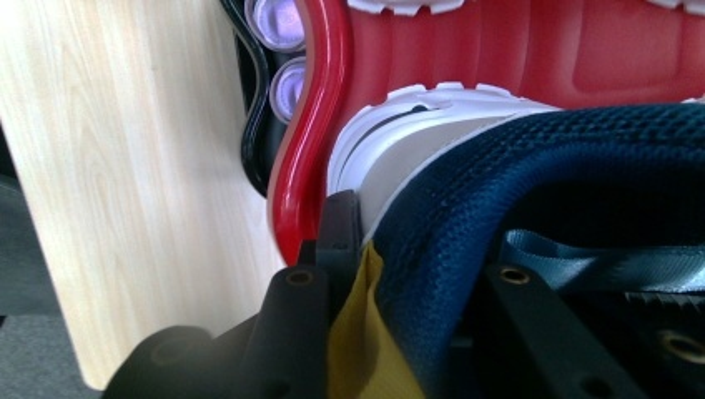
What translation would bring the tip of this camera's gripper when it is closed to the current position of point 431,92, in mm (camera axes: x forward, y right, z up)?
(36, 24, 50)

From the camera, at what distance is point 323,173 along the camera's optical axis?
166 mm

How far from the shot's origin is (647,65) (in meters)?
0.136

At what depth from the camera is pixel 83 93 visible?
0.385 m

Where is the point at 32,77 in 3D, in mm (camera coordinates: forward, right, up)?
(368, -327, 125)

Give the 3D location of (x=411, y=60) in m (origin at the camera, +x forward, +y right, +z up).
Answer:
(0.150, 0.025, 0.058)

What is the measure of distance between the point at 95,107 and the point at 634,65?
46.6cm

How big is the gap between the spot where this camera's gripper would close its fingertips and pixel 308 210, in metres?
0.063

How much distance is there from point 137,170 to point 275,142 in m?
0.188

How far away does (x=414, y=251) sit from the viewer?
74 millimetres

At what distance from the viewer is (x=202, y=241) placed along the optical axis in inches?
18.29

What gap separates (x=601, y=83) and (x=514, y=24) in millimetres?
41

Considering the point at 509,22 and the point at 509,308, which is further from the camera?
the point at 509,22

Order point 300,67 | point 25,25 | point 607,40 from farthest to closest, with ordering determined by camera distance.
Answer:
point 25,25 > point 300,67 > point 607,40

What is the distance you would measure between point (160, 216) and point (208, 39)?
21.9 cm

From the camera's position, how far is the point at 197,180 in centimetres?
44.4

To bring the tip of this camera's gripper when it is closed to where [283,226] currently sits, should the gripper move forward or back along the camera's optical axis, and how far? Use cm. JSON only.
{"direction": "forward", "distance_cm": 5.4}

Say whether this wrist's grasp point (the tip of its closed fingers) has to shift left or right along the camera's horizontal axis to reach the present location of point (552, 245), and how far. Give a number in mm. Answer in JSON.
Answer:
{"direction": "right", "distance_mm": 42}

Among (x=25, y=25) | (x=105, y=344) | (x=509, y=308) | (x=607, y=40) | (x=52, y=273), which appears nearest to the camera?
(x=509, y=308)

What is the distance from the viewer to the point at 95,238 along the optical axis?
0.423 meters

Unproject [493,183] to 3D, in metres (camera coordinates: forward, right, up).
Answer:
(0.075, 0.029, 0.003)

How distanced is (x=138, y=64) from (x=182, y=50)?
0.157ft

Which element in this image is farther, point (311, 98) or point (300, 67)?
point (300, 67)

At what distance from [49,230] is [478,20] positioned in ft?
1.588

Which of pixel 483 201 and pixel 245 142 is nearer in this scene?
pixel 483 201

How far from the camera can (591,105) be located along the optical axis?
0.143m

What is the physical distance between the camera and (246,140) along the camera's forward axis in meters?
0.351
